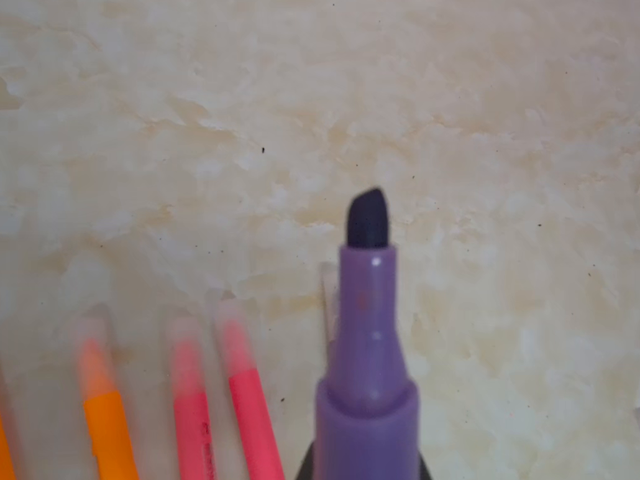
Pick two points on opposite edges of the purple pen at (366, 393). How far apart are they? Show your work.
Physical size ~ 1.5 cm
Endpoints: (316, 393), (417, 393)
Size in the image = 417 - 316 = 101 px
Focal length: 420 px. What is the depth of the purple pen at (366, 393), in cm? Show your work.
Distance from the camera = focal length * physical size / size in the image = 420 * 1.5 / 101 = 6.2 cm
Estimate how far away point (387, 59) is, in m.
0.331
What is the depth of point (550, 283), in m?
0.285
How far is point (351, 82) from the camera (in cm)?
31.3
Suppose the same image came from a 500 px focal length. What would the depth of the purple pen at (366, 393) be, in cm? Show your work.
Distance from the camera = focal length * physical size / size in the image = 500 * 1.5 / 101 = 7.4 cm
